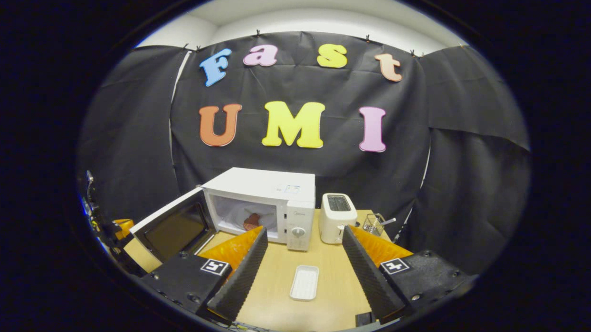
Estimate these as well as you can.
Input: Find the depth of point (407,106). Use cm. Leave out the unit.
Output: 70.7
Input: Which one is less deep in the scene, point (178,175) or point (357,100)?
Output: point (357,100)
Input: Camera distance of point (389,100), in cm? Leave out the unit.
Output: 72.2
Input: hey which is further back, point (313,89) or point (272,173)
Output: point (313,89)
